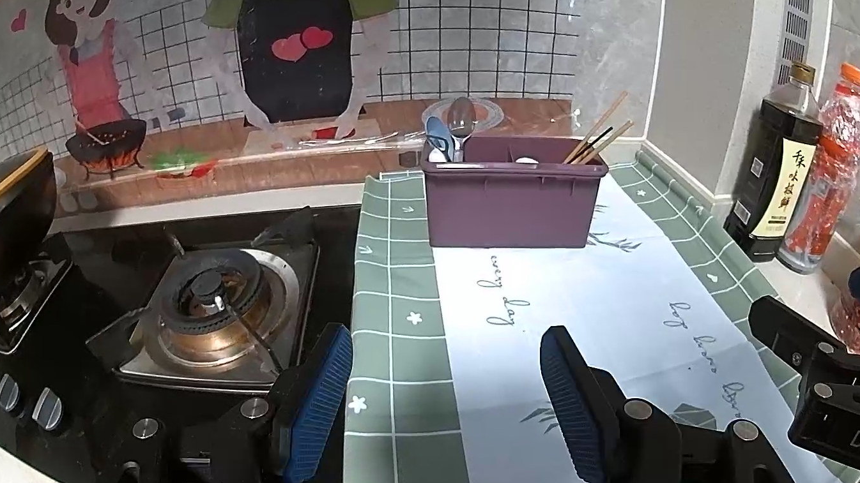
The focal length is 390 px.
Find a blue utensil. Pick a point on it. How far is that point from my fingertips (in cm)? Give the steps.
Where the fingertips would meet: at (443, 329), depth ≈ 13.1 cm
Blue utensil: at (437, 133), depth ≈ 42.6 cm
Ahead = object depth − fingertip depth = 42.6 − 13.1 = 29.5 cm
Right of the fingertips ≈ -0.8 cm
Down from the fingertips ≈ -13.8 cm
Total distance = √(ahead² + right² + down²) = √(29.5² + (-0.8)² + (-13.8)²) = 32.6 cm
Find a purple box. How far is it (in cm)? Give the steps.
Position in the image: (501, 202)
Opposite edges: (425, 191), (597, 191)
Span in the image = 597 − 425 = 172 px
Real span ≈ 18.2 cm
Depth = focal length × real span / span in the image = 390 × 18.2 / 172 = 41.3 cm
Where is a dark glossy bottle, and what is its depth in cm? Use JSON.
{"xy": [774, 171], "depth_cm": 34.0}
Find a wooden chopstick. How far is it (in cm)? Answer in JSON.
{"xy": [621, 96], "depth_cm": 55.3}
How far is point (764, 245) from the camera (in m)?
0.39
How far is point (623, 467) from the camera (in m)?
0.06
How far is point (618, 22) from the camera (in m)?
0.49
